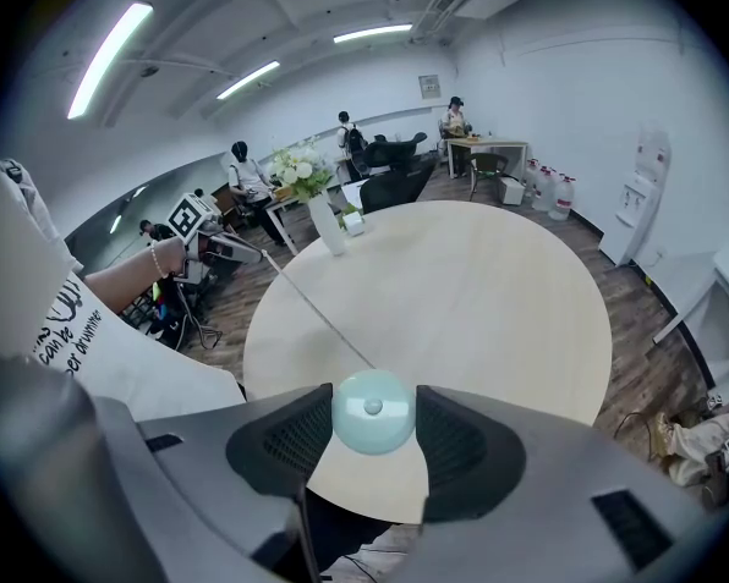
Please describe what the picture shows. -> A gripper holds a round, mint-green object with a thin strip extending from it above a round wooden table bearing a vase of flowers, while several people are present elsewhere in the room.
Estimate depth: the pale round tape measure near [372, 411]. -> 9.2 centimetres
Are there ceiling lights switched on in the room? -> Yes, there are.
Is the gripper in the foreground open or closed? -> The gripper is closed around a round, pale green object, which holds its jaws apart.
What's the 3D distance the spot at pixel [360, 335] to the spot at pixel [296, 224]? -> 389.8 centimetres
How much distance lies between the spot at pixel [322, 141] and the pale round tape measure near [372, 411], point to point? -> 562.2 centimetres
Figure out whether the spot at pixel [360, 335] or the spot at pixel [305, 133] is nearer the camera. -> The spot at pixel [360, 335]
